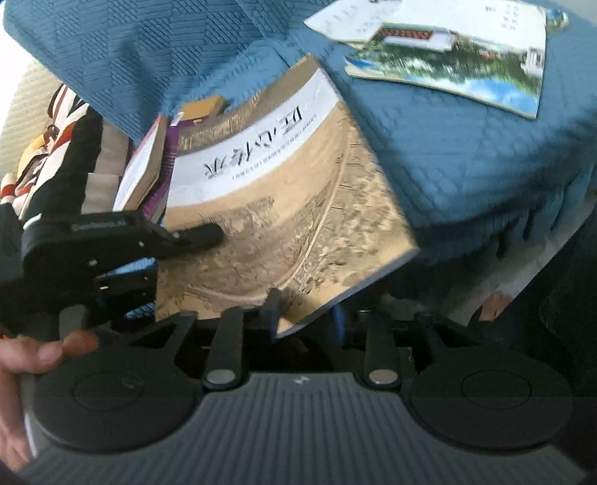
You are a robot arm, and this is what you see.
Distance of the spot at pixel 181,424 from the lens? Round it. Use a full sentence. The spot at pixel 181,424 is at a depth of 4 cm.
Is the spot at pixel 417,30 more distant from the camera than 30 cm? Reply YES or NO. NO
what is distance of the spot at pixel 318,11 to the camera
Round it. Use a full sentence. The spot at pixel 318,11 lies at roughly 31 cm from the camera.
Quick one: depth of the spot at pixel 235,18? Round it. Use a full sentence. As far as I can tell, the spot at pixel 235,18 is 32 cm from the camera.
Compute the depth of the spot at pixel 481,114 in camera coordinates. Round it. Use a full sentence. The spot at pixel 481,114 appears at a camera distance of 15 cm.
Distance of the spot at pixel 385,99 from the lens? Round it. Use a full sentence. The depth of the spot at pixel 385,99 is 19 cm.
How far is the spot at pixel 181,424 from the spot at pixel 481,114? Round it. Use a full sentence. The spot at pixel 181,424 and the spot at pixel 481,114 sit about 21 cm from each other.
